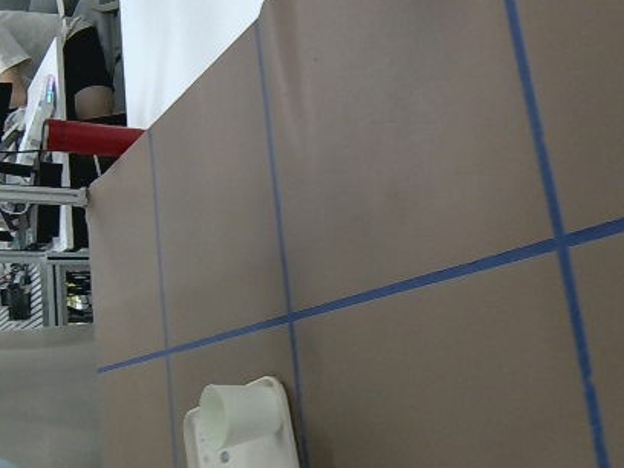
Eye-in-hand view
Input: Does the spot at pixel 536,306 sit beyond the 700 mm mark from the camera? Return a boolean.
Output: false
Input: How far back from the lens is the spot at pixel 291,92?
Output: about 863 mm
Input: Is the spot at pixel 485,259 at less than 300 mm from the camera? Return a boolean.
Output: false
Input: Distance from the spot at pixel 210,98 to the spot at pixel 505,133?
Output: about 578 mm
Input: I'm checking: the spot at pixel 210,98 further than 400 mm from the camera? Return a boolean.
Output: true
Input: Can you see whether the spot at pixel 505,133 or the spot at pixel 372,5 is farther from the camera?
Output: the spot at pixel 372,5
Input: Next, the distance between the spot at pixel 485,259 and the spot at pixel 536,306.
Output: about 64 mm
